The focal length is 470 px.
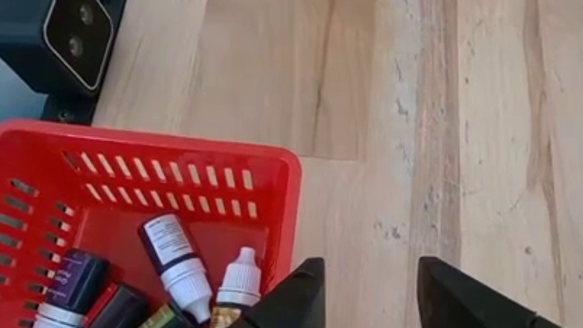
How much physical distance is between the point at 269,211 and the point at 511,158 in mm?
124

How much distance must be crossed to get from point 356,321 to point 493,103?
0.133 metres

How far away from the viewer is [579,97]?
24.0cm

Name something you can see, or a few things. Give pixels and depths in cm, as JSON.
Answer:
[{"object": "red bin", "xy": [89, 180], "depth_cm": 20.0}]

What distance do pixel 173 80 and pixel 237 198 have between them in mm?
87

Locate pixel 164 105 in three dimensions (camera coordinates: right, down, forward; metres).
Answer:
(-0.064, -0.029, 0.245)

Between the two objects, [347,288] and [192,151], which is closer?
[192,151]

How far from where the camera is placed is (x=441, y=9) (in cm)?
26.4

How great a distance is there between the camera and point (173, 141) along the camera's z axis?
17.4 centimetres

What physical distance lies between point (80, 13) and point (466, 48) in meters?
0.193

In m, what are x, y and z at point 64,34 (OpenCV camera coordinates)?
(-0.098, -0.056, 0.214)

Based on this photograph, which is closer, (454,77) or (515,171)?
(515,171)

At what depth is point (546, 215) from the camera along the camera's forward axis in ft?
0.705

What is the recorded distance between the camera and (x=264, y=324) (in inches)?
2.77

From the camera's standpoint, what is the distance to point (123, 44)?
0.260m

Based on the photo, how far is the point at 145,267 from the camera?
0.687 ft

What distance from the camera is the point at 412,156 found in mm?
229

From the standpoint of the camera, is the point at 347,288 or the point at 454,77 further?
the point at 454,77
